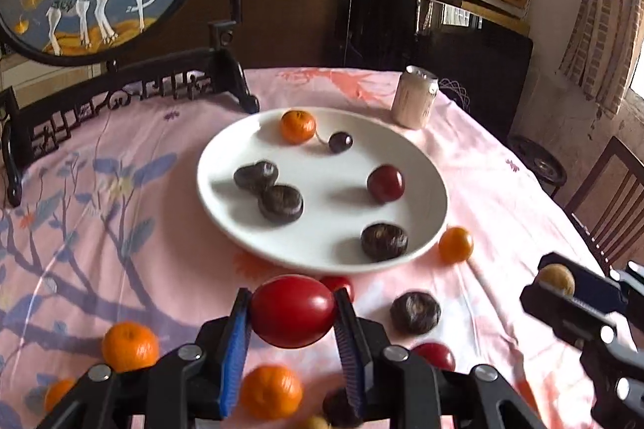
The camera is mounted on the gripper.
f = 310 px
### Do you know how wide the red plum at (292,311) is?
Best guess: 32 millimetres.

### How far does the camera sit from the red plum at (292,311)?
105 millimetres from the camera.

